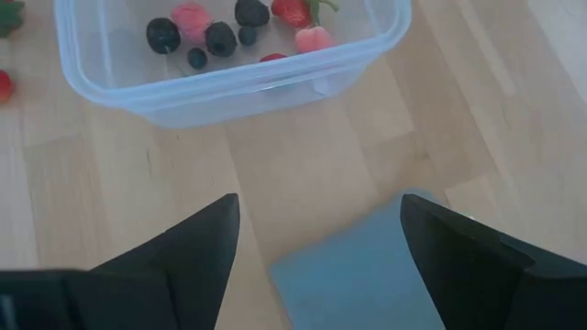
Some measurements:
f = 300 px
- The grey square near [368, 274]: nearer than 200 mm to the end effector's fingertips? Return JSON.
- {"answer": true}
